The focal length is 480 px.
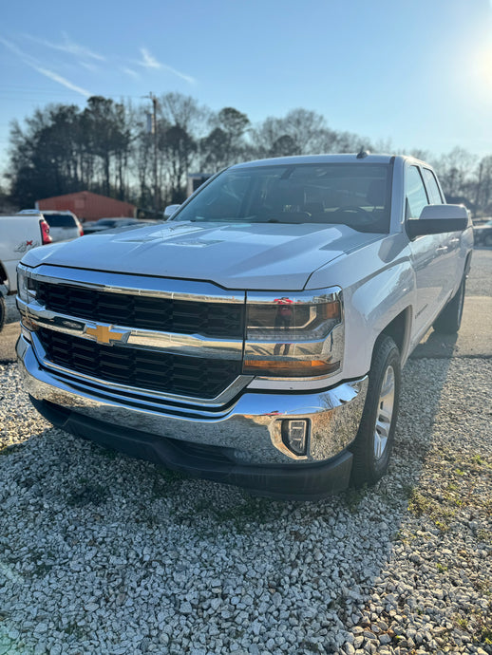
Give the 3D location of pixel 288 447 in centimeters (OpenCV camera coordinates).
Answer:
(17, 49, 196)

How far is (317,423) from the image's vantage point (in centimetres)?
193

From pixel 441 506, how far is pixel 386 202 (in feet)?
6.16

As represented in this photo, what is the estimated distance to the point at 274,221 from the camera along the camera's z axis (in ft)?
10.2

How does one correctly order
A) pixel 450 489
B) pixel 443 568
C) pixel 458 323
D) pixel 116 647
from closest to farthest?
1. pixel 116 647
2. pixel 443 568
3. pixel 450 489
4. pixel 458 323

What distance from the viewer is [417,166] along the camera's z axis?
400 centimetres

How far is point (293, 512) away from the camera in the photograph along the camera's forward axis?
101 inches

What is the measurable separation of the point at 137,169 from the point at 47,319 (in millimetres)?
64426

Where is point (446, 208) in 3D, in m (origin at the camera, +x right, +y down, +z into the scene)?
(1.30, -0.77, 3.08)

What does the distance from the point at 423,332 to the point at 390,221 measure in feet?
4.28

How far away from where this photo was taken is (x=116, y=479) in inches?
111

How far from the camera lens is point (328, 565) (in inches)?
85.7

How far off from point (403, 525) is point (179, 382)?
1404 millimetres

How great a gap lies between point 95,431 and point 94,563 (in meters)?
0.59

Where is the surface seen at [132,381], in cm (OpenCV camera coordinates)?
(-52, 25, 220)

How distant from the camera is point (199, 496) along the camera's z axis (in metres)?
2.65

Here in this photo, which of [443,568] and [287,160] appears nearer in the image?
[443,568]

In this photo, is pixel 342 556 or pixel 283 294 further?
pixel 342 556

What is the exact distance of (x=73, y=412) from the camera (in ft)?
7.99

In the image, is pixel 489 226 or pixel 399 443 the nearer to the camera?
pixel 399 443

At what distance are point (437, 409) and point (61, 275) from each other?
10.2ft

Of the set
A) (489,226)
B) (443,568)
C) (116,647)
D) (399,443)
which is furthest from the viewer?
(489,226)

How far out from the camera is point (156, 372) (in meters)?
2.11
